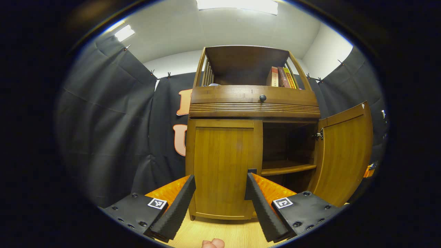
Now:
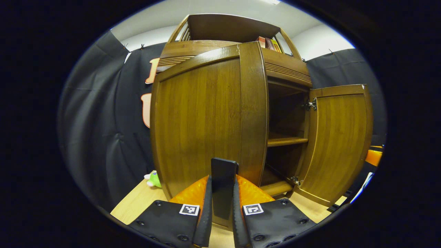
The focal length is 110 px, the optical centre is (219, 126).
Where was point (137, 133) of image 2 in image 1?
[168, 157]
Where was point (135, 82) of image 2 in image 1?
[166, 111]
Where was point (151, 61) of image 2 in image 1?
[180, 92]
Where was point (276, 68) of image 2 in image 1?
[284, 107]
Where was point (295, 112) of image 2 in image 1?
[307, 141]
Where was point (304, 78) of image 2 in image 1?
[312, 109]
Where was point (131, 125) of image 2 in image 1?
[163, 149]
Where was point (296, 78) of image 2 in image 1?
[302, 112]
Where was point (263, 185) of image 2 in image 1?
hidden
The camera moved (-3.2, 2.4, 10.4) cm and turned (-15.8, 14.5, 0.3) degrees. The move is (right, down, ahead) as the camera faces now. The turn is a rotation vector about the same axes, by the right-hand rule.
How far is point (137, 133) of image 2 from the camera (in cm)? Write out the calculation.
Same point in image 1: (168, 157)
Lens distortion: too large to triangulate
Depth ≈ 72.7 cm
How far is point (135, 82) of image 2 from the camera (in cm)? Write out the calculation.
Same point in image 1: (166, 111)
Lens distortion: too large to triangulate
Depth ≈ 66.1 cm
